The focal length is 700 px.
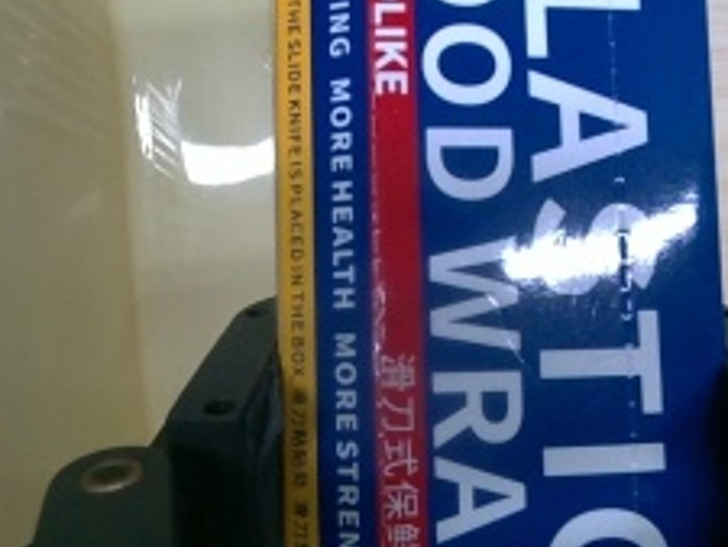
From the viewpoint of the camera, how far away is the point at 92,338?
0.875 ft

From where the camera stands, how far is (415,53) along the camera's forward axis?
84 mm

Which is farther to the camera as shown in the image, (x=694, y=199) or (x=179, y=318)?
(x=179, y=318)

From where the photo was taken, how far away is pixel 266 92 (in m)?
0.327

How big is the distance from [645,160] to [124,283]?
0.267m

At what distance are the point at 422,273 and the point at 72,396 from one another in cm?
19.6

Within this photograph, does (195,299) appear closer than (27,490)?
No

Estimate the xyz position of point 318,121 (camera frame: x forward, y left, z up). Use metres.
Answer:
(0.085, 0.005, 0.018)

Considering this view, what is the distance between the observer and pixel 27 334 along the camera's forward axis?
212mm

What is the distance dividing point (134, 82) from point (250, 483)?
0.284 meters

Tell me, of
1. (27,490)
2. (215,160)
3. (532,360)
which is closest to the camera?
(532,360)

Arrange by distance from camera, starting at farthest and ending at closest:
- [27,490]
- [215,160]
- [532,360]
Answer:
1. [215,160]
2. [27,490]
3. [532,360]

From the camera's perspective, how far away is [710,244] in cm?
8.3

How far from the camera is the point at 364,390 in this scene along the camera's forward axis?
0.081m

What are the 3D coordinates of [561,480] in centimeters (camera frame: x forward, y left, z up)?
(7.9, -2.3, -2.4)

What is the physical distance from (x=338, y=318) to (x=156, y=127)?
0.869 feet

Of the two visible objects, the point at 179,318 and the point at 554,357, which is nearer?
the point at 554,357

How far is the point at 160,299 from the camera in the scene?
1.063 feet

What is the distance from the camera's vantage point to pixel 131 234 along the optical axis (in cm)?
32.0

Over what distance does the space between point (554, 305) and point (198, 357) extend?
0.876ft

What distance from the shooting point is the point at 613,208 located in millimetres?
83

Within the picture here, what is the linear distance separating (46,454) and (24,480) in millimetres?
16

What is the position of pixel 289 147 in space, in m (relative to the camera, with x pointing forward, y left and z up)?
(0.085, 0.009, 0.015)
